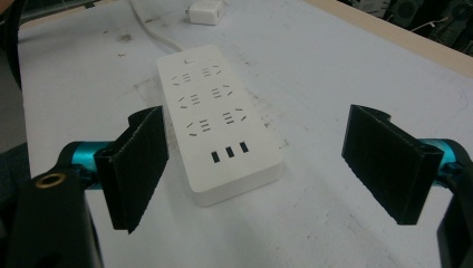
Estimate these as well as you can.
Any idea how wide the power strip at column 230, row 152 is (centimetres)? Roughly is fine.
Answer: 8 centimetres
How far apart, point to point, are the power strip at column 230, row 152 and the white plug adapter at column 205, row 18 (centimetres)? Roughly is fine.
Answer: 31 centimetres
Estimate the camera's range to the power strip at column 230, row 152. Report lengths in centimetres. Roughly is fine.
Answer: 22 centimetres
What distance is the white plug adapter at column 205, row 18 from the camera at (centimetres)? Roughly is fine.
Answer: 43 centimetres
